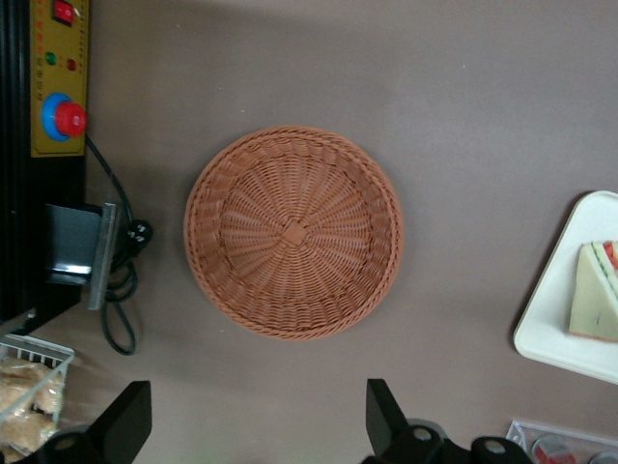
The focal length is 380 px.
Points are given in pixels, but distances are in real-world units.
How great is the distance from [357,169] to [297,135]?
8.8cm

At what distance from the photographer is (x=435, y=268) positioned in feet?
1.827

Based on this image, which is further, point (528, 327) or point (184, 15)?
point (528, 327)

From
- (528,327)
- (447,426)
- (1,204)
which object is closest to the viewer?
(1,204)

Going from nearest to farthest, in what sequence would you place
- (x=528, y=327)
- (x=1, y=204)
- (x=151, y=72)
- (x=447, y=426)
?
(x=1, y=204), (x=151, y=72), (x=528, y=327), (x=447, y=426)

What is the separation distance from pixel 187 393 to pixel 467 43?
67.5cm

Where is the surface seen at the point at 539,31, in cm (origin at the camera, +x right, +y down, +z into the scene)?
(29.2, -26.3, 47.7)

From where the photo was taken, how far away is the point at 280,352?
1.970ft

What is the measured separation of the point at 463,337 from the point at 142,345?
0.513 meters

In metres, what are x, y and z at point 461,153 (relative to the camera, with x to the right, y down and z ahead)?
(0.207, -0.116, 0.516)

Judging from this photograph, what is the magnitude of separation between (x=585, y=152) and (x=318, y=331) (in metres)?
0.442

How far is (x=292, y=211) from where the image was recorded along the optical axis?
530 millimetres

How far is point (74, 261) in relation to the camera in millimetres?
512

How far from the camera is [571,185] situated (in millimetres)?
520

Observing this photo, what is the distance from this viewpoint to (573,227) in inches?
20.92

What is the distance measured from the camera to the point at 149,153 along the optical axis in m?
0.535

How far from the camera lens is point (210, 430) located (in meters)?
0.642

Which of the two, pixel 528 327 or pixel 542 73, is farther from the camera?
pixel 528 327

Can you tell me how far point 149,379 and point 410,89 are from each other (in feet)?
1.994

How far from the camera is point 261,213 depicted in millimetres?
533

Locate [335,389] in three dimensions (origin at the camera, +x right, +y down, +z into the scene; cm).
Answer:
(3.9, 24.9, 61.2)

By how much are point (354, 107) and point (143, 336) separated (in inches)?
19.03

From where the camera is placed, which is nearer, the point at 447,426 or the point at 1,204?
the point at 1,204
